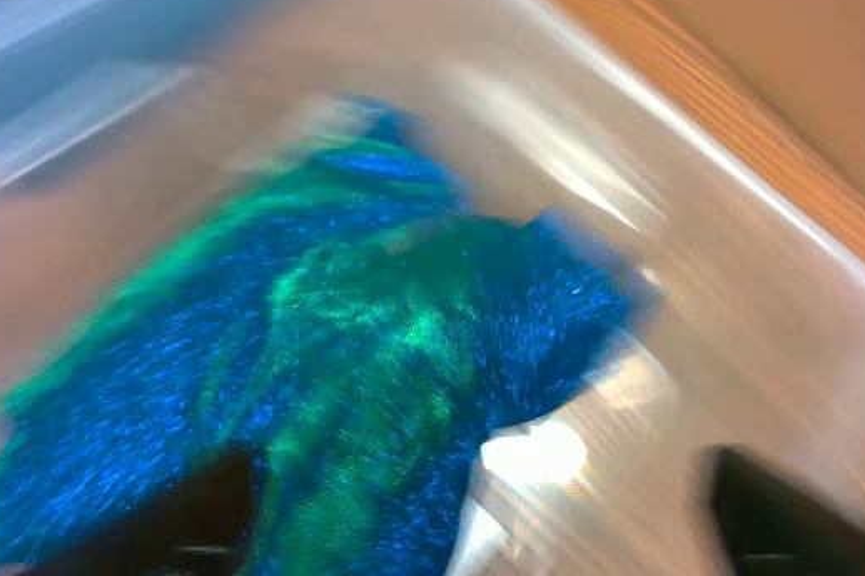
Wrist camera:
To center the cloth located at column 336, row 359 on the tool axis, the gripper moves 0.06 metres to the left and 0.05 metres down.
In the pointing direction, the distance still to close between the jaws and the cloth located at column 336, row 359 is 0.12 metres.
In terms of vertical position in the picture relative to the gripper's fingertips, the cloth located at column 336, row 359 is further up.
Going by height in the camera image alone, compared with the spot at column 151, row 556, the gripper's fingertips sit higher.
